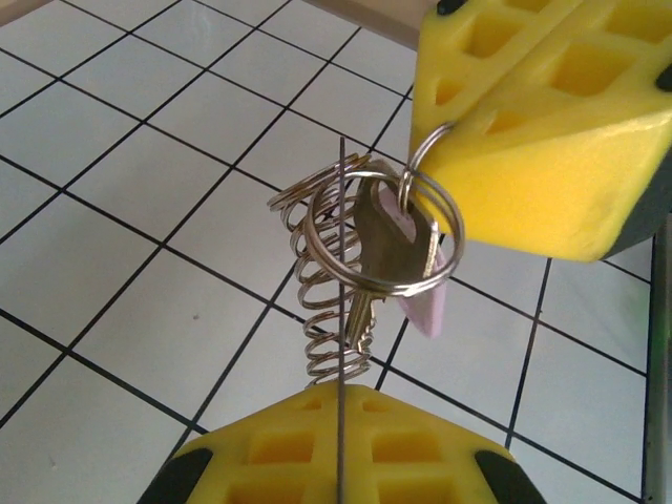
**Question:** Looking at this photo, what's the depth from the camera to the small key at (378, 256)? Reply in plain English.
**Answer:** Measured from the camera, the small key at (378, 256) is 80 millimeters away.

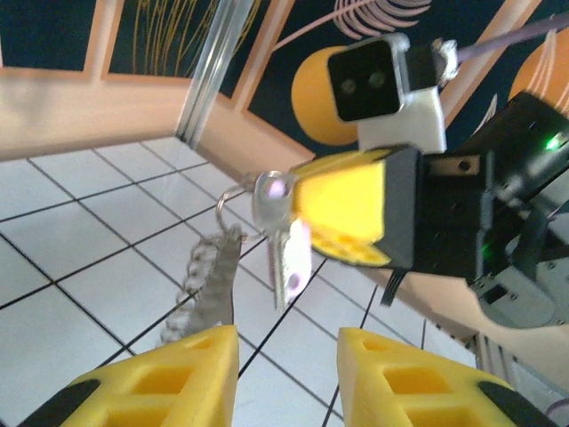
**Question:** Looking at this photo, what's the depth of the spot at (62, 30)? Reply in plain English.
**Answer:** Measured from the camera, the spot at (62, 30) is 441 millimeters away.

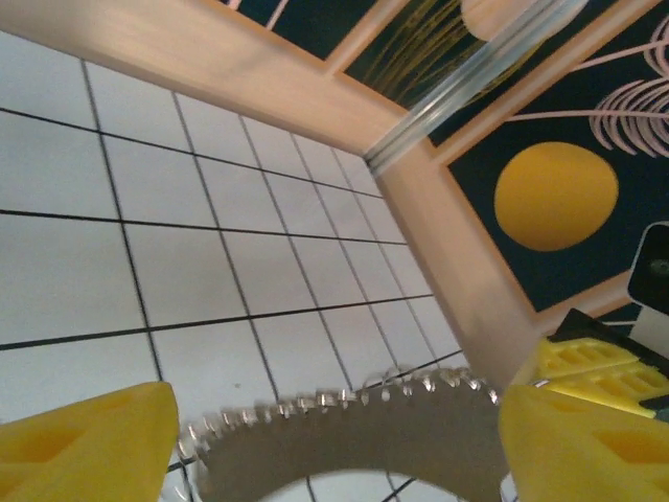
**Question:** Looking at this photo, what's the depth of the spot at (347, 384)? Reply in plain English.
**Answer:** Measured from the camera, the spot at (347, 384) is 439 millimeters away.

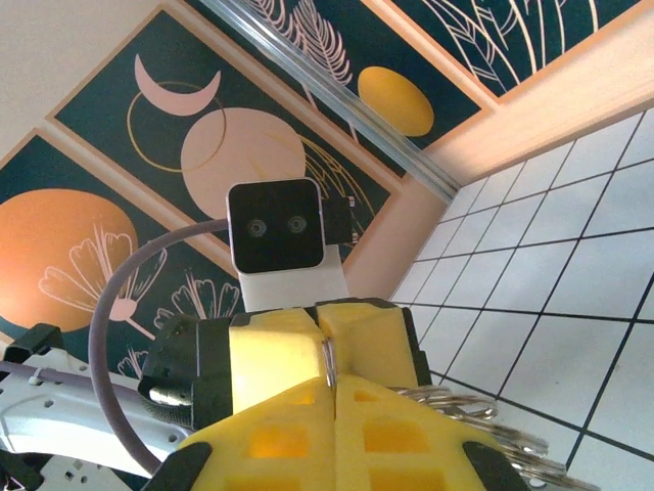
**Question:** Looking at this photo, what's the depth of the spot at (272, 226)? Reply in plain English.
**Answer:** Measured from the camera, the spot at (272, 226) is 183 millimeters away.

